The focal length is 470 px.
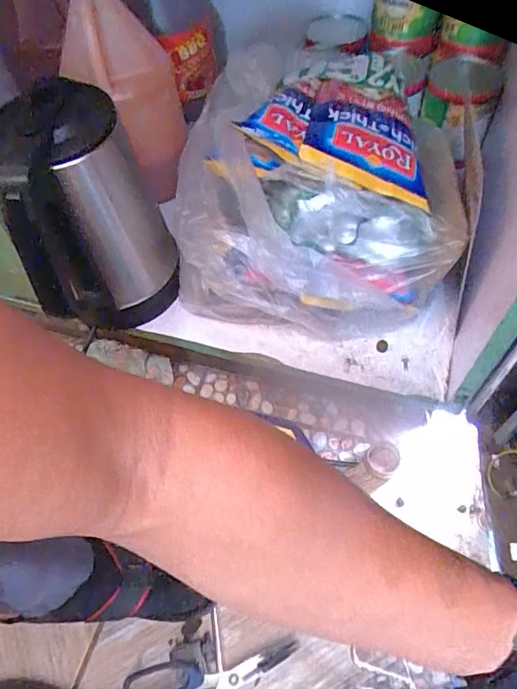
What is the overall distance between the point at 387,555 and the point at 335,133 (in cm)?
41.7

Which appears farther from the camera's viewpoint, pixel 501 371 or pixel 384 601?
pixel 501 371

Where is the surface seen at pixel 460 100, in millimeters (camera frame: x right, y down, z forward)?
(269, -324, 619)

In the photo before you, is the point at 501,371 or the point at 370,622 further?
the point at 501,371

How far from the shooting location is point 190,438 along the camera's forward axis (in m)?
0.23

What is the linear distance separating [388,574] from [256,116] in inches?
18.15

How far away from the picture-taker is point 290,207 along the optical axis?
50.9 centimetres

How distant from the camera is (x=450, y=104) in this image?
2.046 feet

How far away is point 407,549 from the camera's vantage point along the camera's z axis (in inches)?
10.13

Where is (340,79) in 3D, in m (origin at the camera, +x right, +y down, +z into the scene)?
(0.100, -0.325, 0.571)

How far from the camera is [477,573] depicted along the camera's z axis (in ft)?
0.87

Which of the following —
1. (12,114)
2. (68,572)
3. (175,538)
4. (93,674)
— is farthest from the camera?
(93,674)

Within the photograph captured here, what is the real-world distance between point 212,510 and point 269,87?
56.4 cm

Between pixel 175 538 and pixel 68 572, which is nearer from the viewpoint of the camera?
pixel 175 538

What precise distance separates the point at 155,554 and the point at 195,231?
370mm

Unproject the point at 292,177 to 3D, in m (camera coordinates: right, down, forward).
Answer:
(0.036, -0.176, 0.492)

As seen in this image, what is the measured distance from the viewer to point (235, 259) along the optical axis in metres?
0.51

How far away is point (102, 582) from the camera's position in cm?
47.2

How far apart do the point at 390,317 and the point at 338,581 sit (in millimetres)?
356

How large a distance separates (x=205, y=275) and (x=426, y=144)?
335 mm

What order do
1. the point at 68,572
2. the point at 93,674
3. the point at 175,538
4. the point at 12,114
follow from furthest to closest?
the point at 93,674 → the point at 12,114 → the point at 68,572 → the point at 175,538

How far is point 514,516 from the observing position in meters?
0.46

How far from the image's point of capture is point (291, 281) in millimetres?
494
